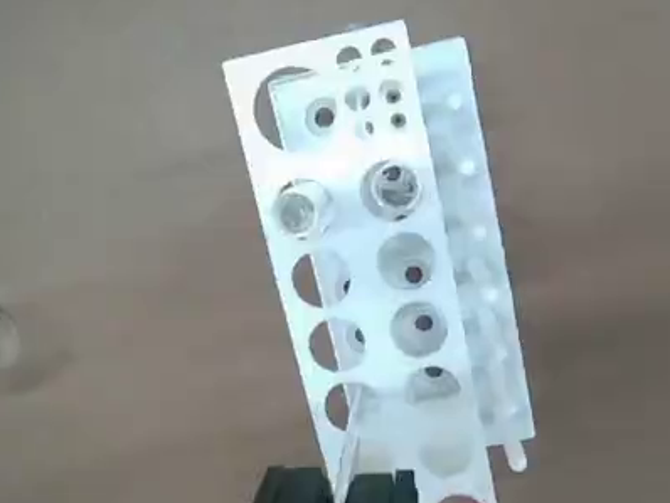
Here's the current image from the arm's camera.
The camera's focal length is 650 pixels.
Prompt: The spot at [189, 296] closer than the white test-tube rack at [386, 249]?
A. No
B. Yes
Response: A

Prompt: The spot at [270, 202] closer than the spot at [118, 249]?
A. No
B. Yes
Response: B

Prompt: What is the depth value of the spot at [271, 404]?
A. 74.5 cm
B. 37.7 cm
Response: B

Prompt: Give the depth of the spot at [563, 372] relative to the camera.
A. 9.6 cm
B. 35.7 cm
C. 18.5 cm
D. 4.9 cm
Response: B

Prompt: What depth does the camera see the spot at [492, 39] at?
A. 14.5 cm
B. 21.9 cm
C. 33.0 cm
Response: C

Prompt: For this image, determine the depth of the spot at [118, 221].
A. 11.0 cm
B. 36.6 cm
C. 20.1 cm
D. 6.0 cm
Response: B

